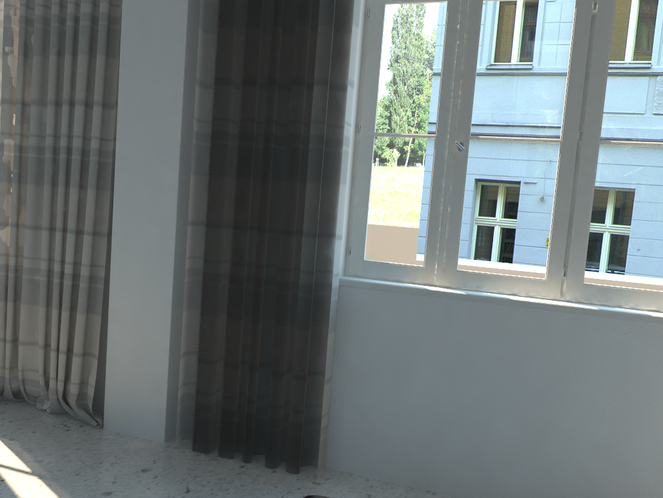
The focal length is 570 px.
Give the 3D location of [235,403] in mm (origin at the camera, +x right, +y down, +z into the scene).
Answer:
(-461, 703, 2754)

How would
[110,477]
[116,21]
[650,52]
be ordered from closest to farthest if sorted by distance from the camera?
[650,52] < [110,477] < [116,21]

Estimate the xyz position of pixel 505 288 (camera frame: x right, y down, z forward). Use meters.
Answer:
(0.78, 0.14, 2.55)

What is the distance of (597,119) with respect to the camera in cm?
240

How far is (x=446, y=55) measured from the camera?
2576 millimetres

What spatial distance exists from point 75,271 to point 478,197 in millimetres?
2125

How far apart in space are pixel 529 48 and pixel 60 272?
256 cm

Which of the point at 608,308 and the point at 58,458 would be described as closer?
the point at 608,308

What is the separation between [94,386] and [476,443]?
1.93m

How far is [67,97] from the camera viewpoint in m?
2.99

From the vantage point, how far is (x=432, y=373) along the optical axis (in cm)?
258

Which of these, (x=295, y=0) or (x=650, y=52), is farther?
(x=295, y=0)

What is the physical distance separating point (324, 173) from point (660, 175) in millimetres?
1405

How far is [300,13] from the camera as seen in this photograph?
254cm

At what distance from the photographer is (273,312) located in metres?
2.79

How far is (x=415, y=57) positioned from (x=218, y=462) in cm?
211

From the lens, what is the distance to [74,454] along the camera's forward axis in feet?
8.87

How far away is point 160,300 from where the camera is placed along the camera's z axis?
9.38 feet

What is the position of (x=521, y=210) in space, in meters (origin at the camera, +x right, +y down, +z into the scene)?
(0.83, -0.20, 2.52)

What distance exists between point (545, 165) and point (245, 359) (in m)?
1.65

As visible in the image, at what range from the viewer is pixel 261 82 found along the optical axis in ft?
8.89

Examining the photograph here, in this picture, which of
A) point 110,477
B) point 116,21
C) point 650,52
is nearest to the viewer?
point 650,52

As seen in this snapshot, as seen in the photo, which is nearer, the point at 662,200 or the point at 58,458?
the point at 662,200
